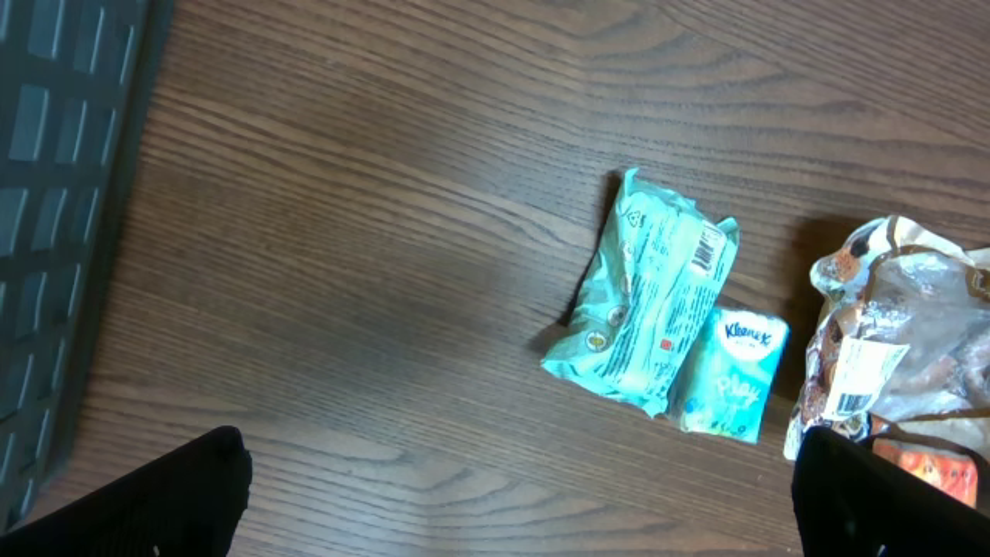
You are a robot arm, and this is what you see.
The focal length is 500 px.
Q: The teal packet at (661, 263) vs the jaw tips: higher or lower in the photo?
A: higher
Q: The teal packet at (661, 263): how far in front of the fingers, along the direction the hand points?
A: 17.8cm
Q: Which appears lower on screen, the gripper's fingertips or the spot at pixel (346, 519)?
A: the spot at pixel (346, 519)
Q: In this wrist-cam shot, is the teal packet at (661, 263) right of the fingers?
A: yes
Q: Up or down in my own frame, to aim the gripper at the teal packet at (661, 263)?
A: down
